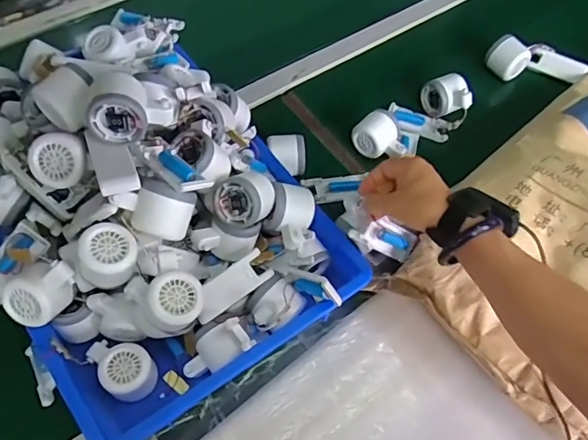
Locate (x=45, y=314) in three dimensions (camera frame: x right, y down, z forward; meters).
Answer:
(-0.261, 0.100, 0.495)

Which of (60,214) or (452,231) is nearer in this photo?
(452,231)

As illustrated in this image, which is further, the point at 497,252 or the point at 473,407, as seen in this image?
the point at 473,407

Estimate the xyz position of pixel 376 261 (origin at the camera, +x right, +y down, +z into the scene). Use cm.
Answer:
(11.2, 5.8, 65.7)

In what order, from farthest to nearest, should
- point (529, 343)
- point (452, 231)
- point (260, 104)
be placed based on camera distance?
point (260, 104) > point (452, 231) > point (529, 343)

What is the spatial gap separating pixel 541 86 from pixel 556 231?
374 mm

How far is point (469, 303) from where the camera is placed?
56.3 cm

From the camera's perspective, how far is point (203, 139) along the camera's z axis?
0.543 meters

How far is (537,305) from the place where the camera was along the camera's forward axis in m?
0.421

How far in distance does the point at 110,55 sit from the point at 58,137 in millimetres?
189

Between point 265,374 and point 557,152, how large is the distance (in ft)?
1.596

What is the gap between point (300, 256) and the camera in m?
0.585

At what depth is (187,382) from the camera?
21.80 inches

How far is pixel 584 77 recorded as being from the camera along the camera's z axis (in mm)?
840

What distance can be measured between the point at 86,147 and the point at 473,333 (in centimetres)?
48.2

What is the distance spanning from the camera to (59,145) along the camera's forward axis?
1.685 ft

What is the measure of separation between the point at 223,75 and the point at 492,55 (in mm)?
594

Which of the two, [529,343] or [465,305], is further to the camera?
[465,305]

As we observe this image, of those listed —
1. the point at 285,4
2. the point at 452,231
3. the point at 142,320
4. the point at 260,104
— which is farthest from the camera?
the point at 285,4

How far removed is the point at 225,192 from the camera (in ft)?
1.804

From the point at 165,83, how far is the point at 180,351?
0.317 metres

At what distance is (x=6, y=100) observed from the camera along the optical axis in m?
0.661

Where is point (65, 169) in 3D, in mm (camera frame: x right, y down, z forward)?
(-243, -52, 517)
